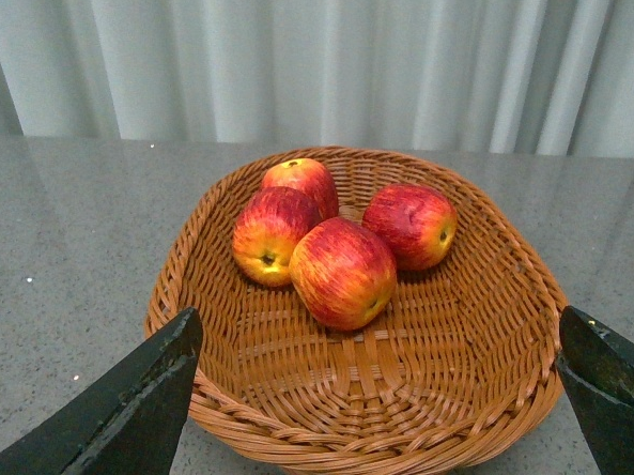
Q1. How distant is the wicker basket at (206, 250) from the gripper fingertips, in inches? Format: JSON
A1. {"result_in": 9.1}

